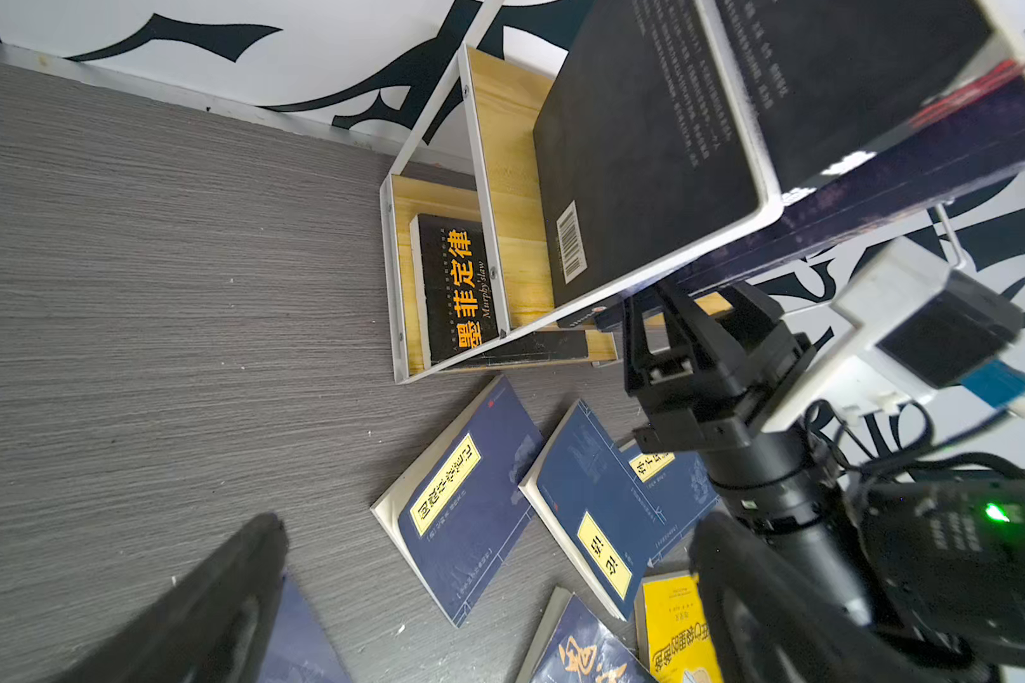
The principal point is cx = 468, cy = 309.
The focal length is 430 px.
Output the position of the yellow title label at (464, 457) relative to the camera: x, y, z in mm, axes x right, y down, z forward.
-21, 150, 426
